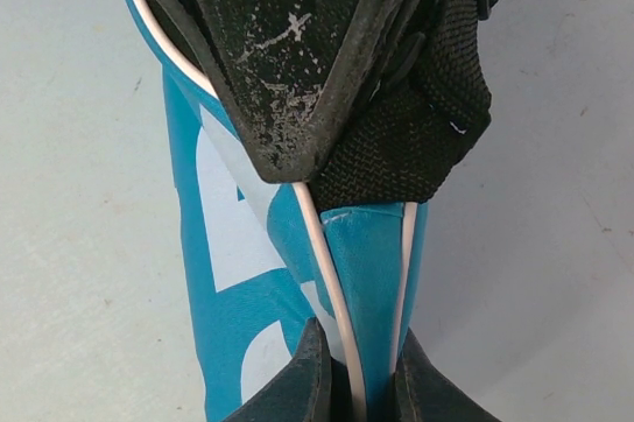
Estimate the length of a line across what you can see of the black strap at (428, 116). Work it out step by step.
Physical size ≈ 2.3 cm
Edge pixels: (381, 85), (473, 145)
Size in pixels = √((473 − 381)² + (145 − 85)²) = 110 px
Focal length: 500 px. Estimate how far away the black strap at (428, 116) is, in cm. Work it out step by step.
Distance from the camera = focal length × physical size / size in pixels = 500 × 2.3 / 110 = 10.5 cm
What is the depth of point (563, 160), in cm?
35.8
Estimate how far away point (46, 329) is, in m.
0.285
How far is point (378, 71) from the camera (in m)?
0.091
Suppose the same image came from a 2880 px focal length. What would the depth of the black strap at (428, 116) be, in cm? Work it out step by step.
Distance from the camera = focal length × physical size / size in pixels = 2880 × 2.3 / 110 = 60.2 cm
